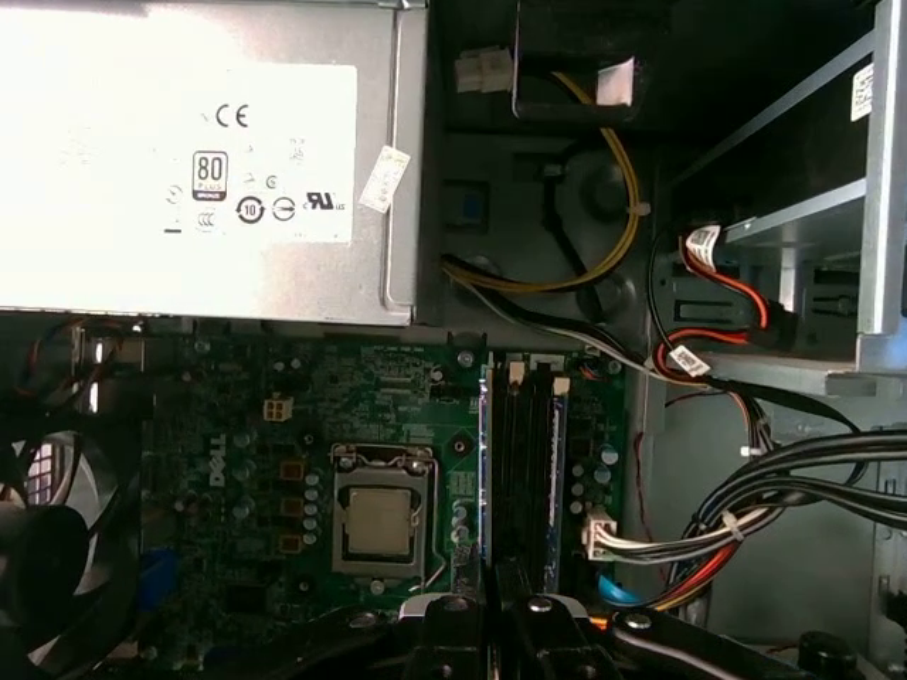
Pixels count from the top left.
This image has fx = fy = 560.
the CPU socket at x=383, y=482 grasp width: 49mm
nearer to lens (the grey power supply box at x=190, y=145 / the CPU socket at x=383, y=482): the grey power supply box
